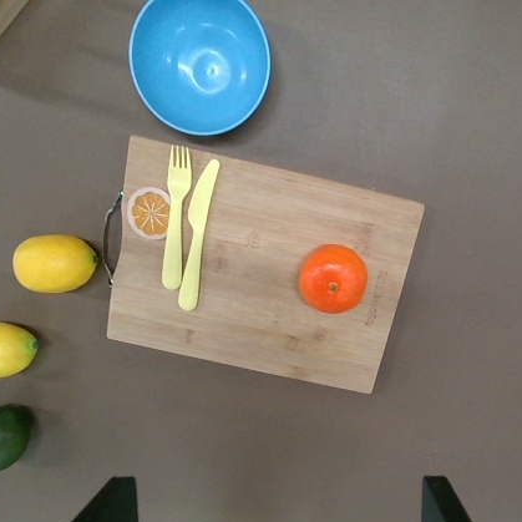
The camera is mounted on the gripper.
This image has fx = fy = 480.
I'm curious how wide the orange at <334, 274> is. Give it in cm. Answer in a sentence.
Side to side, the width of the orange at <334, 274> is about 7.0 cm.
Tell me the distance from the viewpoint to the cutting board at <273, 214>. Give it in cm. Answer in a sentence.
The cutting board at <273, 214> is at a depth of 53.6 cm.
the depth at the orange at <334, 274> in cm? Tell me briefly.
The depth of the orange at <334, 274> is 49.5 cm.
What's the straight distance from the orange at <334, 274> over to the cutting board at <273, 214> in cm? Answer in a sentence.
In the real scene, the orange at <334, 274> and the cutting board at <273, 214> are separated by 10.3 cm, point to point.
